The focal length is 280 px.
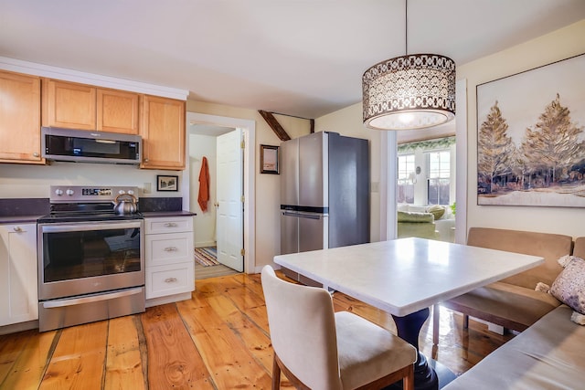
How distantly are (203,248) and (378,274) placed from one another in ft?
15.8

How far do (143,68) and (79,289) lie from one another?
200 cm

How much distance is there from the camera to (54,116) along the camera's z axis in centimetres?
251

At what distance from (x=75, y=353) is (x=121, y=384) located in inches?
23.8

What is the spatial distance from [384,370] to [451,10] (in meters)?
2.04

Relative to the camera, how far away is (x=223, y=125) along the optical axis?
371 cm

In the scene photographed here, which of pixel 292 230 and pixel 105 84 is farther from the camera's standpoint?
pixel 292 230

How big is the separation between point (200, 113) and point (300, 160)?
136 cm

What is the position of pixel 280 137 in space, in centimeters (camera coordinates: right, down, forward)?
(-17, -82, 402)

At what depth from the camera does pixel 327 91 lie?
3.19 m

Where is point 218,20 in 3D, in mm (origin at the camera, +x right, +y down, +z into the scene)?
(-492, -1154, 1875)

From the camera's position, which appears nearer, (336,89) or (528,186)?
(528,186)

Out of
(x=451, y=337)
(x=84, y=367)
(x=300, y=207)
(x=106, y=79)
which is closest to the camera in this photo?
(x=84, y=367)

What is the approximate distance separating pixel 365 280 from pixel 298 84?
93.7 inches

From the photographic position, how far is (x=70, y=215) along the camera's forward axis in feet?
8.59

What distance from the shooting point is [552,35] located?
200 centimetres

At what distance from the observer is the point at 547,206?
204 cm

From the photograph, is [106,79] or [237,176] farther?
[237,176]

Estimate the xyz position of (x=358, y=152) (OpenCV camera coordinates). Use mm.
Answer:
(784, -497, 3354)

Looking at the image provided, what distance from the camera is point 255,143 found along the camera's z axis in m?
3.88

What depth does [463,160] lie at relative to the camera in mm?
2512

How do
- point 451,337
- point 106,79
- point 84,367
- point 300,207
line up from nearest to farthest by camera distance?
1. point 84,367
2. point 451,337
3. point 106,79
4. point 300,207

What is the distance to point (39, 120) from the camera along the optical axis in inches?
97.0
